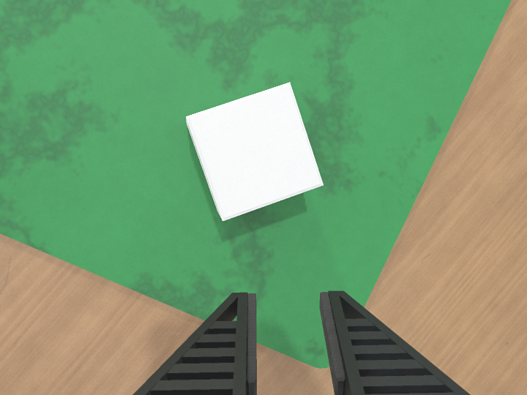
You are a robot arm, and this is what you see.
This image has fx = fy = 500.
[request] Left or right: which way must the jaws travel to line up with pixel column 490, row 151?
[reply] Right, that's it.
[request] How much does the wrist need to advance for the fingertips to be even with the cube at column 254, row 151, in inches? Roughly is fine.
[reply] Approximately 4 in.
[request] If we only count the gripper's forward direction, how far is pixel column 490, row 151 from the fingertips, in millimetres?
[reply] 176 mm forward.
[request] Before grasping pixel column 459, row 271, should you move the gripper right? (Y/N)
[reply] Y.
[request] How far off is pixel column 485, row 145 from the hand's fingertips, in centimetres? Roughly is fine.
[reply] The gap is 22 cm.
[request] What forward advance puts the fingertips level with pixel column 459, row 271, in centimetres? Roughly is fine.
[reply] Estimated 15 cm.
